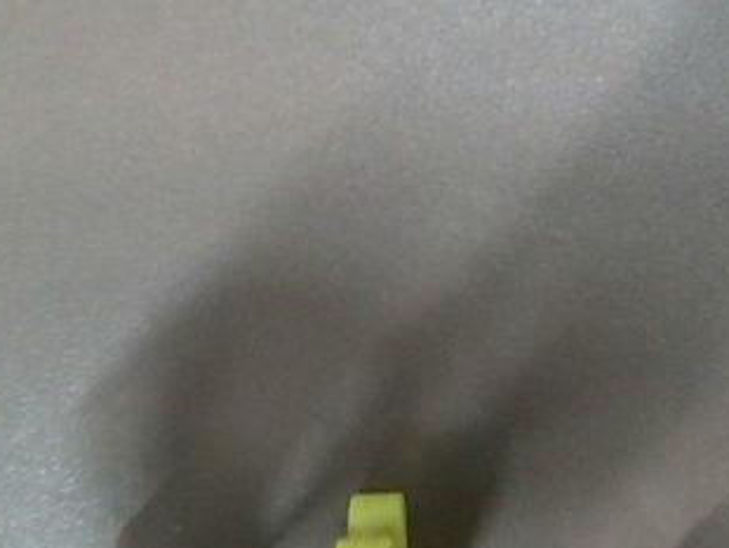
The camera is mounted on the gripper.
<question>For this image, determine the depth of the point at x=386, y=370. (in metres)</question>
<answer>I'd estimate 0.143 metres.</answer>
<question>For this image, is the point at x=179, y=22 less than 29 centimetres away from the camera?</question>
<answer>yes</answer>
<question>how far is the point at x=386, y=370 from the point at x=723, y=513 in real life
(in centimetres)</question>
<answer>I'd say 5.8 centimetres.</answer>
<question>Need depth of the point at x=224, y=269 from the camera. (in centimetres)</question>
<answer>It's about 14.4 centimetres away.</answer>
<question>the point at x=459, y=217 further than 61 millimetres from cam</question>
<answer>yes</answer>
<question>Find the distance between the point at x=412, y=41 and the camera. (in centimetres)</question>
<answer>I'd estimate 13.3 centimetres.</answer>
